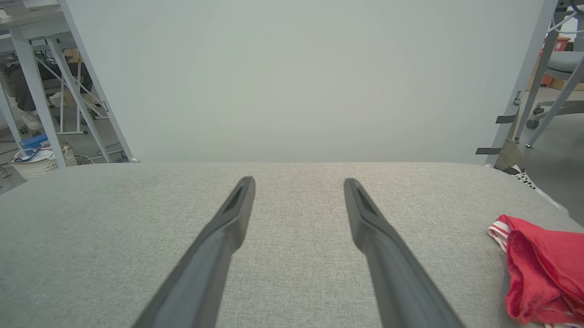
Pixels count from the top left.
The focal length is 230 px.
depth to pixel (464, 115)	23 inches
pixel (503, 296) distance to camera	8 inches
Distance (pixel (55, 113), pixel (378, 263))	123 inches
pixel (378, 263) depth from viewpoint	3 inches
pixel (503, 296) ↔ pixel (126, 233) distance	17 inches
